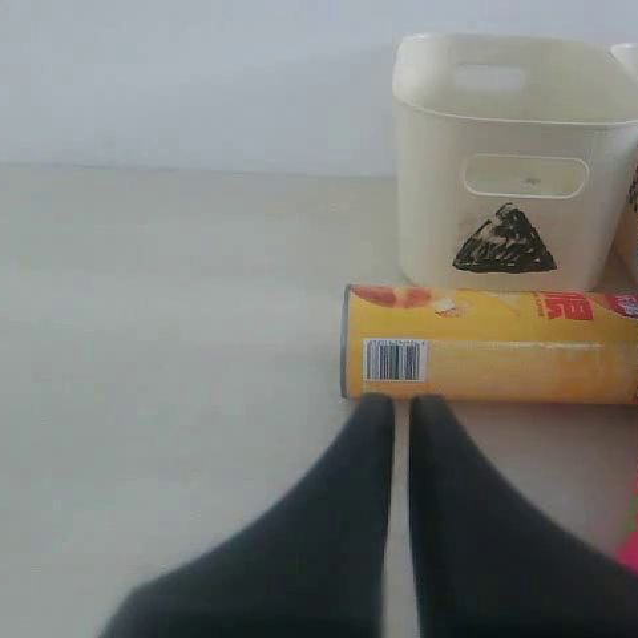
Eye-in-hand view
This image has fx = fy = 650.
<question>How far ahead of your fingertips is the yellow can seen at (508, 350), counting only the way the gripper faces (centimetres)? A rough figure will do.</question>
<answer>20 centimetres</answer>
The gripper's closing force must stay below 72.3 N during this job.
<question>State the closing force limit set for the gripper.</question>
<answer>The gripper's closing force must stay below 72.3 N.</answer>
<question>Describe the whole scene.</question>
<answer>A yellow-orange cylinder with a barcode lies on a pale surface in front of a white bin marked with a black scribbled triangle. Two dark gripper fingers reach in from the bottom, and parts of other objects show at the right edge. The left side of the surface is empty.</answer>
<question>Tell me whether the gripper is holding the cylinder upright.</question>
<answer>No, it's lying down.</answer>
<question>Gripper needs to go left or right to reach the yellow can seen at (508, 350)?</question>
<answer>Right</answer>
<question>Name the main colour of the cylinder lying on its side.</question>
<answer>Yellow-orange</answer>
